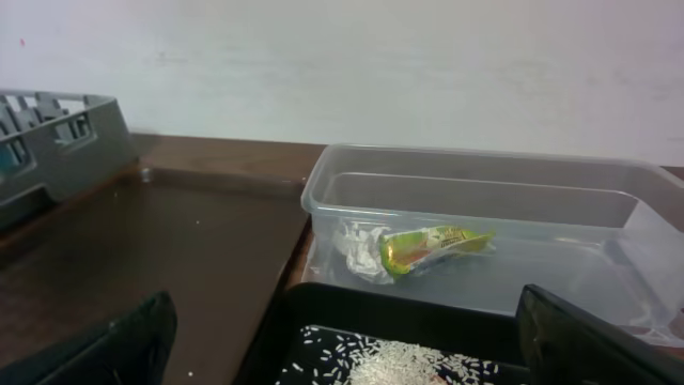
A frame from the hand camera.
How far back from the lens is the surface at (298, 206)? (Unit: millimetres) 445
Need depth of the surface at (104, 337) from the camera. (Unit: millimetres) 72
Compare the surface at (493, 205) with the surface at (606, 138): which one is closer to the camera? surface at (493, 205)
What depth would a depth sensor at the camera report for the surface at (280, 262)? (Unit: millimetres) 354
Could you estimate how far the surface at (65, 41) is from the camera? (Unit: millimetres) 609
